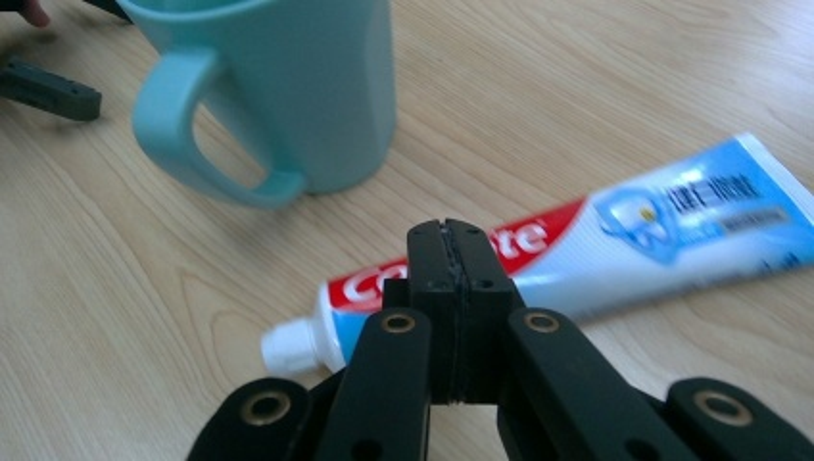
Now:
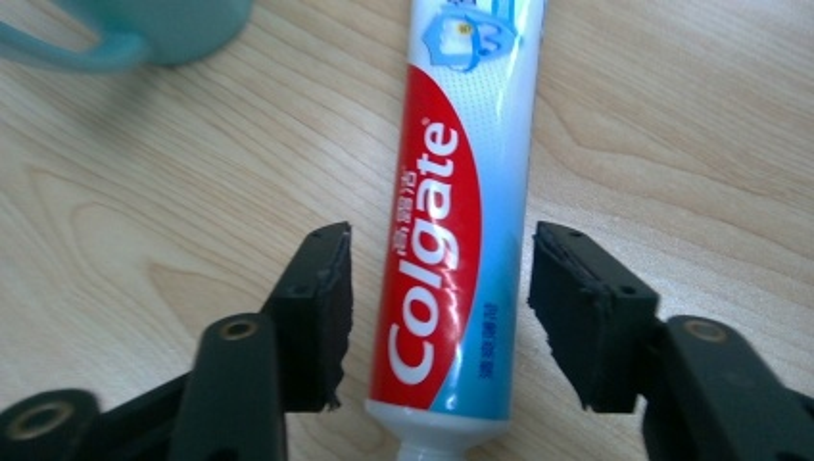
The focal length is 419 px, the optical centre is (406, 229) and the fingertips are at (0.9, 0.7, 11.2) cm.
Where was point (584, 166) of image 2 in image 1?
[705, 339]
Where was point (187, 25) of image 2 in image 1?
[339, 167]
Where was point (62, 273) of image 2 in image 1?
[197, 376]
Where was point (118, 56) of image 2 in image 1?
[283, 193]
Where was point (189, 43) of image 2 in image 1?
[334, 177]
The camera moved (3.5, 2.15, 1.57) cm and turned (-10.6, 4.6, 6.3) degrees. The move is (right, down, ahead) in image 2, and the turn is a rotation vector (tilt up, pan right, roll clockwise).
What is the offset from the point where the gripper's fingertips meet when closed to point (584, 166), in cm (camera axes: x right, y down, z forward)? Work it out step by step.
Match in image 1: (705, 339)
Lens distortion: small
With the camera's turn undone = (705, 339) rotated by (10.6, -4.6, -6.3) degrees = (656, 227)
Disparity in x = 656 − 584 = 72 px
Pixels from centre = 656 − 406 = 250 px
Depth = (focal length × move right − pixels from centre × move ahead) ÷ disparity = (419 × 3.5 − 250 × 1.57) ÷ 72 = (1466.5 − 392.5) ÷ 72 = 1074 ÷ 72 = 14.9 cm
Right of the camera = (x − centre x) × depth ÷ focal length = (584 − 406) × 14.9 ÷ 419 = 6.3 cm
Down from the camera = (y − centre y) × depth ÷ focal length = (166 − 229) × 14.9 ÷ 419 = -2.2 cm
From the fingertips = (right, down, depth) − fingertips = (6.3, -2.2, 14.9) − (0.9, 0.7, 11.2) = (5.4, -2.9, 3.7) cm
Would closing now pinch that exact spot? no
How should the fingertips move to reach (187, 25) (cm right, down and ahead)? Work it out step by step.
Match in image 1: (339, 167)
Lens distortion: small
With the camera's turn undone = (339, 167) rotated by (10.6, -4.6, -6.3) degrees = (289, 93)
Disparity in x = 289 − 187 = 102 px
Pixels from centre = 289 − 406 = -117 px
Depth = (focal length × move right − pixels from centre × move ahead) ÷ disparity = (419 × 3.5 − (-117) × 1.57) ÷ 102 = (1466.5 − (-183.69)) ÷ 102 = 1650.19 ÷ 102 = 16.2 cm
Right of the camera ≈ -8.6 cm
Down from the camera ≈ -8.0 cm
From the fingertips = (right, down, depth) − fingertips = (-8.6, -8.0, 16.2) − (0.9, 0.7, 11.2) = (-9.5, -8.7, 5.0) cm
Would closing now pinch that exact spot? no
